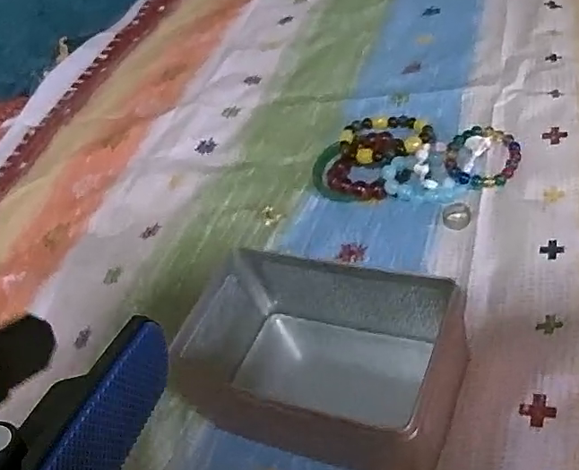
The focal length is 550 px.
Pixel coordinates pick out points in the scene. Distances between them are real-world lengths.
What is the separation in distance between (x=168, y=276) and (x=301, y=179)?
13.9 centimetres

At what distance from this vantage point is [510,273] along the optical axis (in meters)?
0.332

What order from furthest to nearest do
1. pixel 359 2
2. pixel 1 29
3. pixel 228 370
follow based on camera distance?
pixel 1 29
pixel 359 2
pixel 228 370

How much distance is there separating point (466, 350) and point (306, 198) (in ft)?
0.654

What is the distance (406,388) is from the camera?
30.7 cm

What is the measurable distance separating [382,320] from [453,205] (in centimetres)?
11.7

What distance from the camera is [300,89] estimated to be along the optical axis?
0.563 m

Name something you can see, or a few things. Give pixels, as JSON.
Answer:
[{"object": "small silver ring", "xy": [455, 217]}]

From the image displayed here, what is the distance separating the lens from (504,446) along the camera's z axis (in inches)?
10.07

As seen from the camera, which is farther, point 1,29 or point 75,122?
point 1,29

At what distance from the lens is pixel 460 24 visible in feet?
1.807

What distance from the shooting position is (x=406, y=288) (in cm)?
29.2

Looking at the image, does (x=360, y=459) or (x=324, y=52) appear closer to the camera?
(x=360, y=459)

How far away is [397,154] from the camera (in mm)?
427

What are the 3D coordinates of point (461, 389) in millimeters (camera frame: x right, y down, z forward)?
(93, 89, 293)

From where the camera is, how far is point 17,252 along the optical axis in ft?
1.725

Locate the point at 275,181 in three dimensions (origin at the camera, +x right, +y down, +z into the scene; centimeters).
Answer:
(-1.2, -4.6, 47.7)

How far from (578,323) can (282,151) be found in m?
0.307
